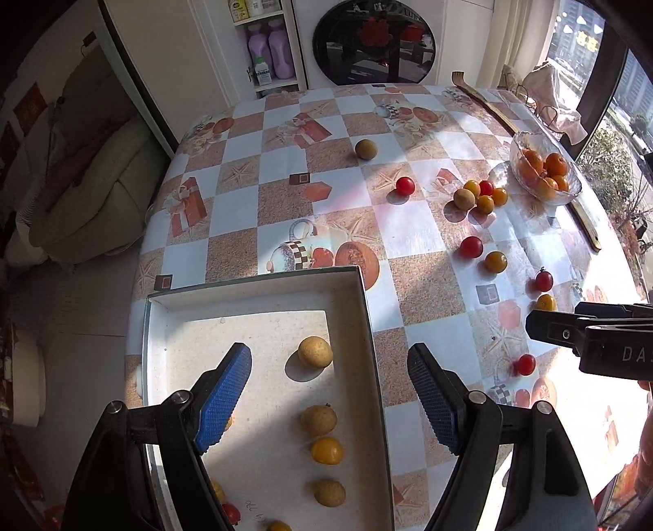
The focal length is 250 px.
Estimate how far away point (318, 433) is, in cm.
16.4
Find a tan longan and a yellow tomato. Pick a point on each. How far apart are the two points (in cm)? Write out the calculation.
Tan longan: pixel (314, 352), depth ≈ 18.6 cm
Yellow tomato: pixel (326, 450), depth ≈ 15.7 cm
Offset in the image plane ≈ 7.3 cm
Depth offset = 18.6 - 15.7 = 2.9 cm
Distance = sqrt(offset in the image plane^2 + depth offset^2) = sqrt(7.3^2 + 2.9^2) = 7.9 cm
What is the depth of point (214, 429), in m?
0.065
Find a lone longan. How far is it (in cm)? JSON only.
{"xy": [365, 148], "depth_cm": 27.6}
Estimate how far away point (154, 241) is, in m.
0.273
